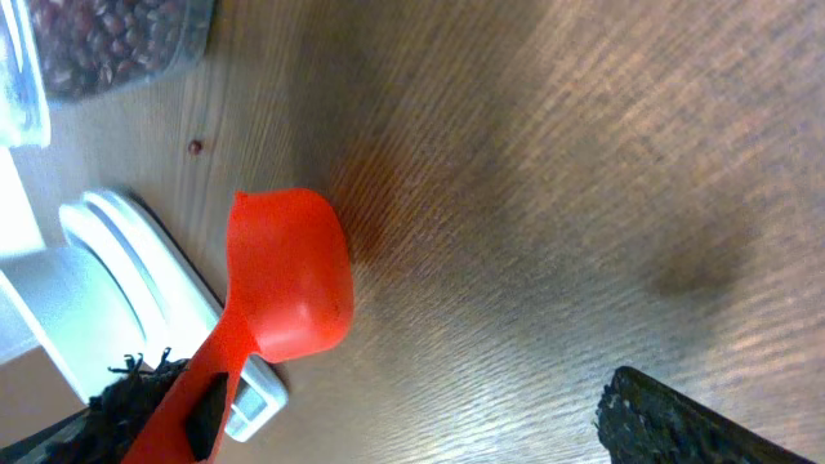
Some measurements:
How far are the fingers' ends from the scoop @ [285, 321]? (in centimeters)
5.6cm
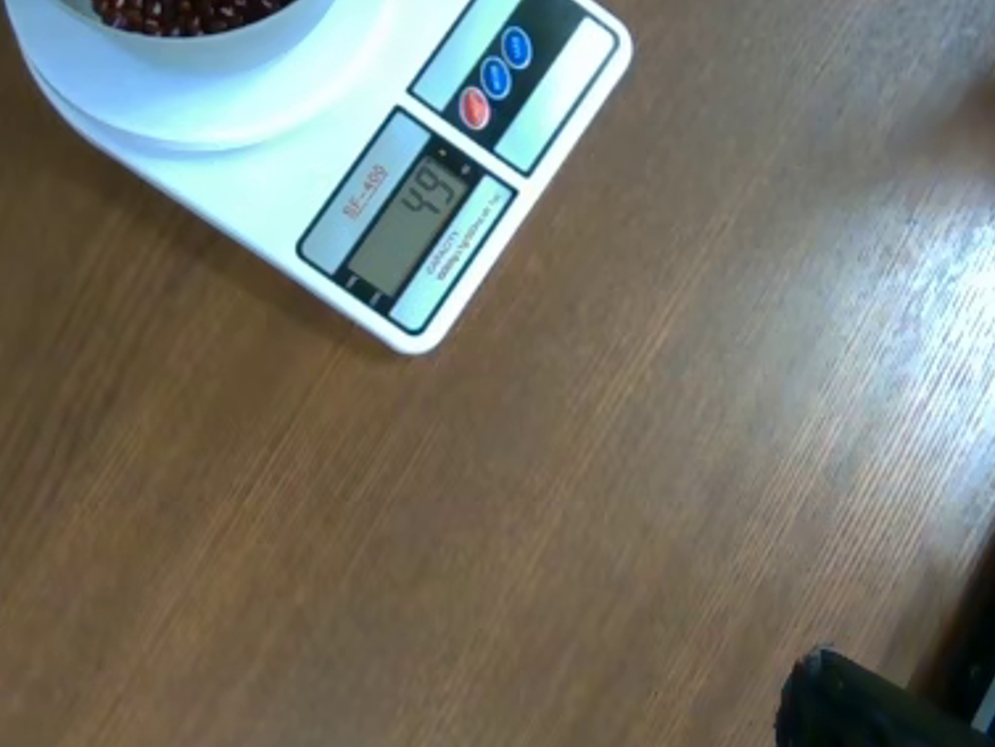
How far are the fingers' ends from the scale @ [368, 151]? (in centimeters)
25.0cm
